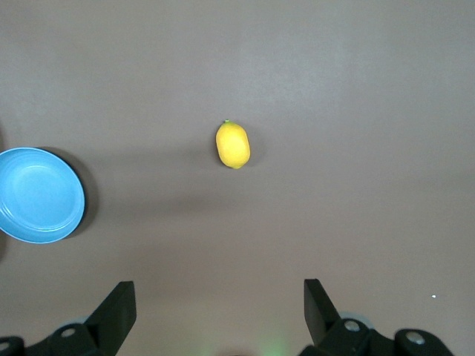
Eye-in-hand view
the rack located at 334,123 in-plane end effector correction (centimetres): Can't see any rack.
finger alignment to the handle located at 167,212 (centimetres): Not in this picture.
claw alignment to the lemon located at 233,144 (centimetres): right by 0; up by 8
